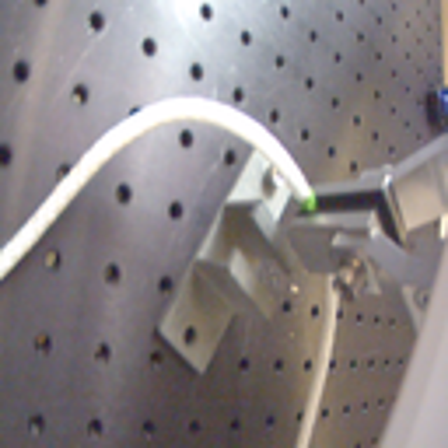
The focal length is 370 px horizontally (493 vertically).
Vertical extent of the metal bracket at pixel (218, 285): 29 mm
